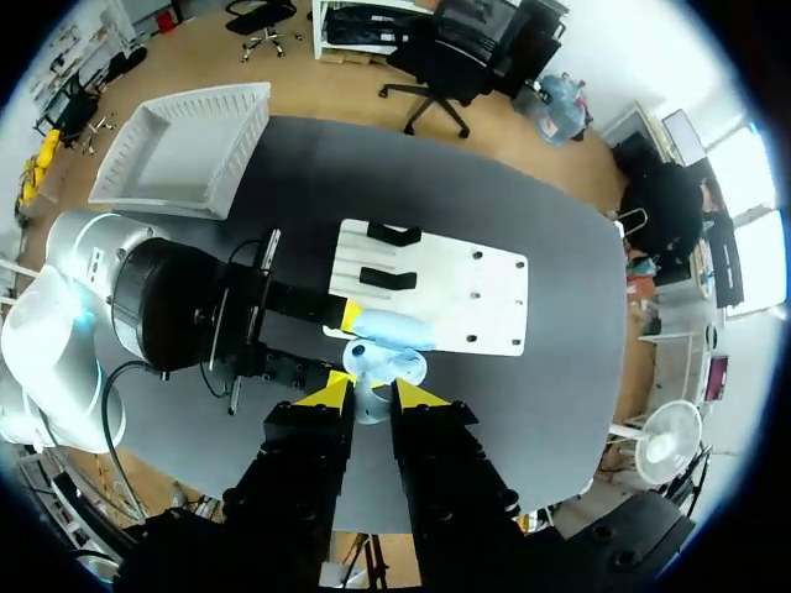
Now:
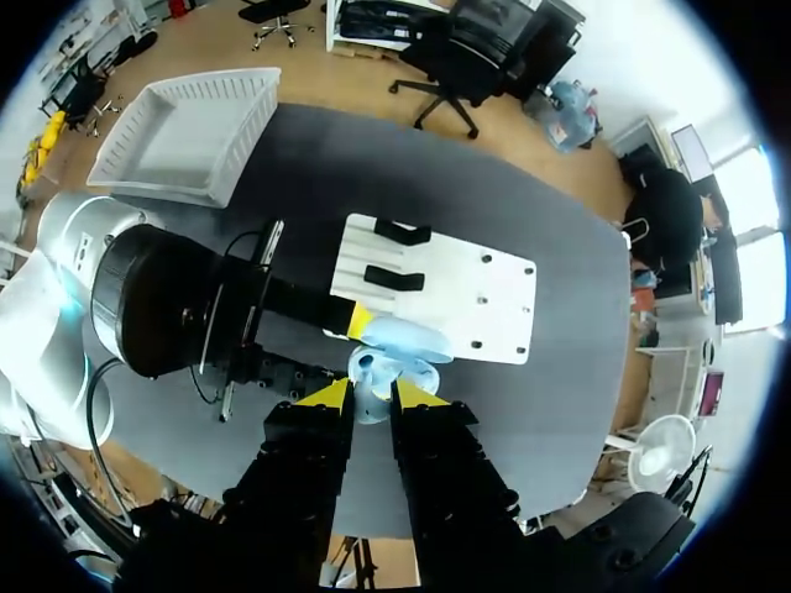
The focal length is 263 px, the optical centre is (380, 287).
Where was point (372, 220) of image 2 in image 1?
[365, 224]
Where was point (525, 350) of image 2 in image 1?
[521, 342]
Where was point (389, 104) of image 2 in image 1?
[380, 108]
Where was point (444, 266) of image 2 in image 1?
[436, 264]
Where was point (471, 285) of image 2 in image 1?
[463, 282]
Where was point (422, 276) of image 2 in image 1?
[414, 274]
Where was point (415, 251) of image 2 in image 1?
[407, 251]
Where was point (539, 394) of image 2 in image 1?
[538, 385]
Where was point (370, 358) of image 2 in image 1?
[362, 348]
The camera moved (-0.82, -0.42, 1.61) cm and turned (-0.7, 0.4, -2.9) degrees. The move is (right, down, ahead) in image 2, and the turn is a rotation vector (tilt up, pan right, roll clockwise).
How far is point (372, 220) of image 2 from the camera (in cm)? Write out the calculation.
Match in image 1: (365, 224)
Lens distortion: small
With the camera's turn undone = (365, 224) rotated by (0.7, -0.4, 2.9) degrees = (366, 220)
Parallax in x = 366 - 372 = -6 px, too small to triangulate
Depth by eye ≈ 33.3 cm
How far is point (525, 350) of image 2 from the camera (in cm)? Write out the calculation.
Match in image 1: (521, 342)
Lens distortion: too large to triangulate
Depth by eye ≈ 34.0 cm
